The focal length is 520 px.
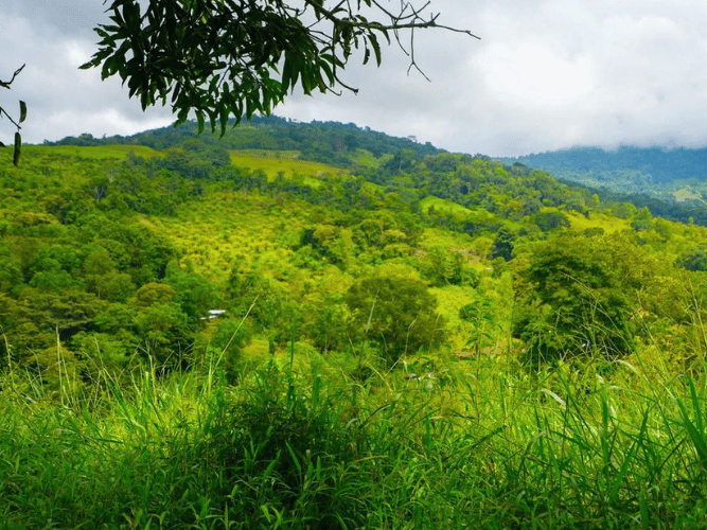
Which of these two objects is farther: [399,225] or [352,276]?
[399,225]

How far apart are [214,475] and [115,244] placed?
175 feet

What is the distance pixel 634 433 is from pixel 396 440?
27.4 inches

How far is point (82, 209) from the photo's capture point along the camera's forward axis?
63433mm

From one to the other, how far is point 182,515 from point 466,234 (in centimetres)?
7960

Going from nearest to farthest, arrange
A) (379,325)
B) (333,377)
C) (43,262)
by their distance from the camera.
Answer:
(333,377) → (379,325) → (43,262)

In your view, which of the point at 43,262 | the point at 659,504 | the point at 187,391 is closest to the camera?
the point at 659,504

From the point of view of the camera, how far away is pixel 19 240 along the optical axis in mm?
42350

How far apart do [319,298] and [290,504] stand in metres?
43.2

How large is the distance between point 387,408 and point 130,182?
85.1 metres

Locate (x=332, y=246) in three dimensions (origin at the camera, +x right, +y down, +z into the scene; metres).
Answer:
(-2.74, -2.42, 68.72)

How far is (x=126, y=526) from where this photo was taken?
4.41ft

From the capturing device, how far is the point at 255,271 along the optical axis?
2341 inches

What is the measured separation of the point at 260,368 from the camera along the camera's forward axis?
2.06 metres

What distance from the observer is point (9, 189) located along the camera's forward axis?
66235 millimetres

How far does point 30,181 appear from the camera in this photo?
69976 mm

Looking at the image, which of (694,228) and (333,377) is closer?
(333,377)

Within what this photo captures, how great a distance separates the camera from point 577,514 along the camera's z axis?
3.78 ft

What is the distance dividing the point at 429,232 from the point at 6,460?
77.2 metres

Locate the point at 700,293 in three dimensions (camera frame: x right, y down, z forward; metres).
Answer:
(1.26, 0.10, 1.85)

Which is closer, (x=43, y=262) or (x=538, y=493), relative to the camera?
(x=538, y=493)

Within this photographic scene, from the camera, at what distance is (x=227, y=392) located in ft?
6.64

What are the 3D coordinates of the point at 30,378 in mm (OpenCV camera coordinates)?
(-1520, 537, 2521)
